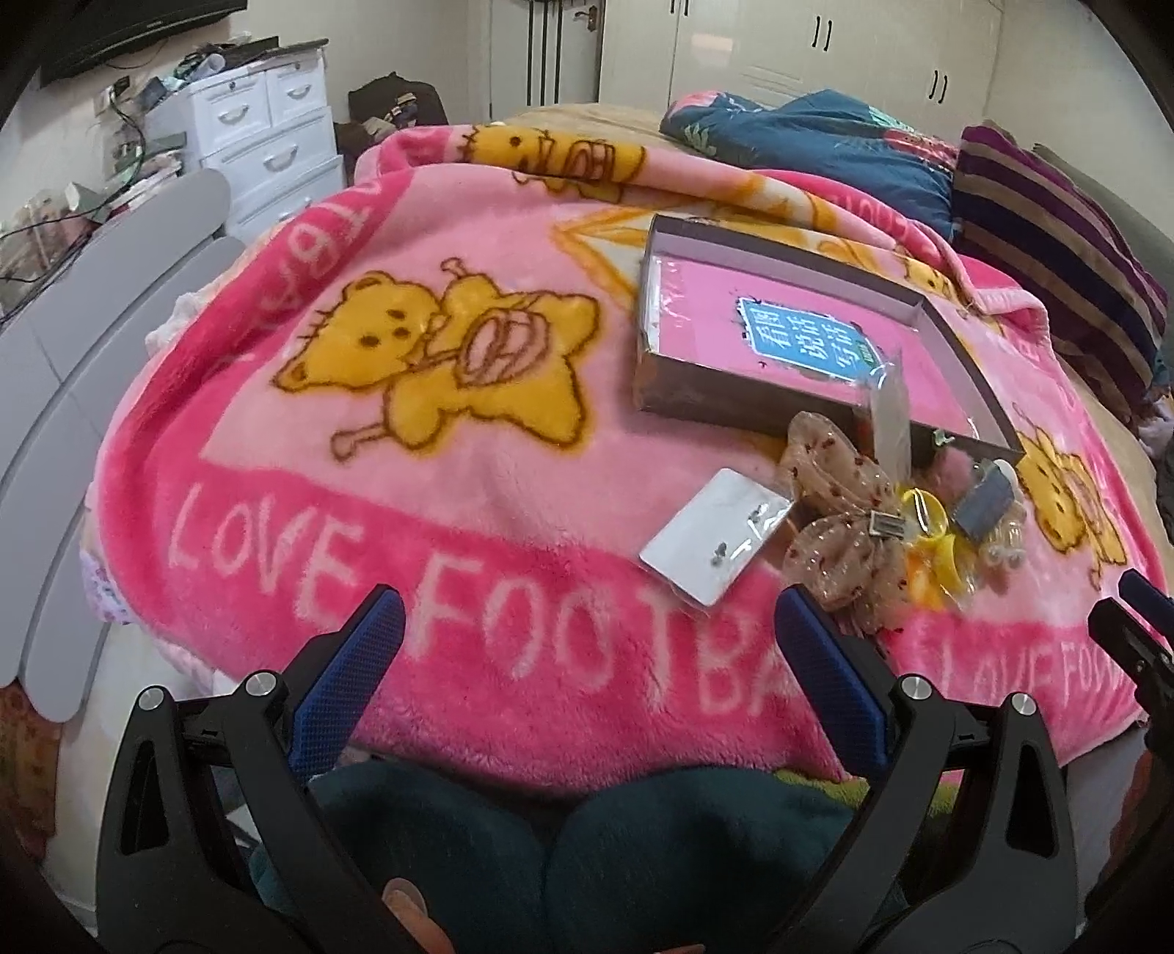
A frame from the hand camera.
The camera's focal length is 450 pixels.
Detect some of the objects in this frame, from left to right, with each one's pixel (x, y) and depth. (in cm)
- pink bear blanket: [419, 384], 25.2 cm
- gray open box: [665, 384], 23.5 cm
- white earring card: [712, 539], 18.8 cm
- blue floral pillow: [830, 134], 54.9 cm
- yellow hair tie: [949, 558], 19.1 cm

